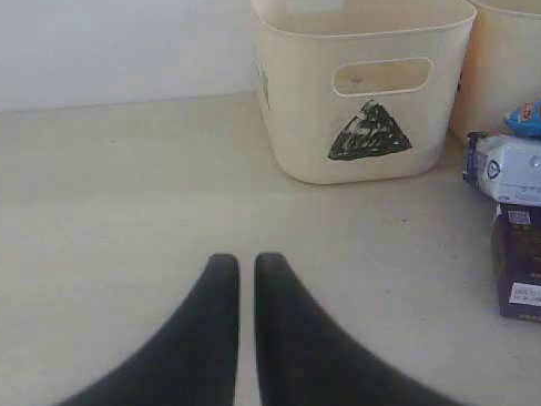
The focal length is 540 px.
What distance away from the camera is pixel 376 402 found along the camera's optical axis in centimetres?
6.2

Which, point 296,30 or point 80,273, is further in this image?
point 296,30

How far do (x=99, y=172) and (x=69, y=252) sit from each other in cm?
12.2

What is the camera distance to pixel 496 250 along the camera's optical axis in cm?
39.6

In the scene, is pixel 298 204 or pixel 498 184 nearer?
pixel 498 184

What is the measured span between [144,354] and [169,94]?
624mm

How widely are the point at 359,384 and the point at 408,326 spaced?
1.014 ft

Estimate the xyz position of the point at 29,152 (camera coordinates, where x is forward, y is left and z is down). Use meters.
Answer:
(0.561, 0.252, -0.053)

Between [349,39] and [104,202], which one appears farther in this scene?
[104,202]

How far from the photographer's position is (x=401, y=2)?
1.902 ft

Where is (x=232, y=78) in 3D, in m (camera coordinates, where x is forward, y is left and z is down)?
(0.668, 0.047, -0.155)

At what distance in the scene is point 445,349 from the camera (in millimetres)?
346

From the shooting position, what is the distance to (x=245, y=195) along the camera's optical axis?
1.599ft

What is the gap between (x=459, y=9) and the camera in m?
0.464

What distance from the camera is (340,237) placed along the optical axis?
436mm

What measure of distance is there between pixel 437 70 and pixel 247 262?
36.7cm

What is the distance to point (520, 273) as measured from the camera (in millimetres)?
347

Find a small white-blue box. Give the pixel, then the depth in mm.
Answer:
(517, 169), 386 mm
